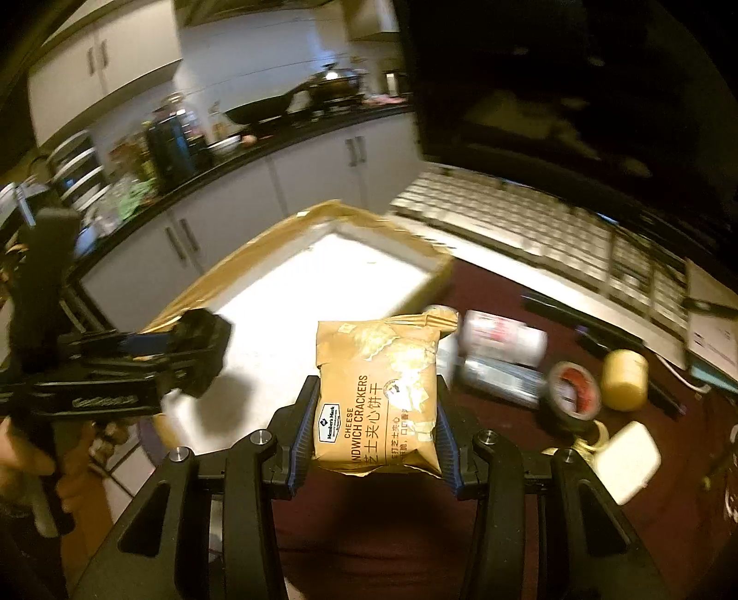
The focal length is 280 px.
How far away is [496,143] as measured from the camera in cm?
30.9

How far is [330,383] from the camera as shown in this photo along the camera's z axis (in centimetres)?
10.8

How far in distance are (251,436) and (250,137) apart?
105.9 centimetres

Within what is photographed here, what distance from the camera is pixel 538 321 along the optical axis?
0.23m

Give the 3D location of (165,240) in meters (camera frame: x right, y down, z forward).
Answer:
(-0.643, -0.227, 0.706)

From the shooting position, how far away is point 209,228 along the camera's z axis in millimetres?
799

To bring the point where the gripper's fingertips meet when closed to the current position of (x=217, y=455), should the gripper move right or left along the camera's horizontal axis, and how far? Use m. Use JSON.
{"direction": "left", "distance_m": 0.049}

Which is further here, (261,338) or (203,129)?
(203,129)

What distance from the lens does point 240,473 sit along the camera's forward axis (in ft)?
0.20

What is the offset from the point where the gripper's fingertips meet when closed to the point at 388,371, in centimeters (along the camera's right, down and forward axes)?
(0.6, -1.5, -2.4)

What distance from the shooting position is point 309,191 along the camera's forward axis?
39.73 inches

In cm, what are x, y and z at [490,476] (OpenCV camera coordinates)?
(3.1, 4.2, 6.0)

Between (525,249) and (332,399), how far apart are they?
0.26 meters

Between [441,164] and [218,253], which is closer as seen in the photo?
[441,164]

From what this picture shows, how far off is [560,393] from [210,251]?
3.257ft

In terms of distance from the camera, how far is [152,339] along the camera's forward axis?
181 mm

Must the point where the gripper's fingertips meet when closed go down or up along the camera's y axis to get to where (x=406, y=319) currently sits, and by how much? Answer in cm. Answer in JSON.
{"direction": "up", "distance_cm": 3.4}

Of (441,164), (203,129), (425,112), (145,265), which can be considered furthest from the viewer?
(203,129)

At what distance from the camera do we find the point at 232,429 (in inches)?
7.72

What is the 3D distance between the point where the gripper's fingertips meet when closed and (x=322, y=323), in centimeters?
4.0

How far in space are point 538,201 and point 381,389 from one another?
0.33 meters

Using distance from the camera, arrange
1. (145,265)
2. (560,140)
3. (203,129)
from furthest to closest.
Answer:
1. (203,129)
2. (145,265)
3. (560,140)

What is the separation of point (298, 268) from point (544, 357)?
27.2cm

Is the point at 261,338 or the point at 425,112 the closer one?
the point at 261,338

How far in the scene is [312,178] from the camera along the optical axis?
98.9 centimetres

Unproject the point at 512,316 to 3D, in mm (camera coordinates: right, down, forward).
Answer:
(130, 4, 238)

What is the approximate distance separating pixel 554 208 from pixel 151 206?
38.03 inches
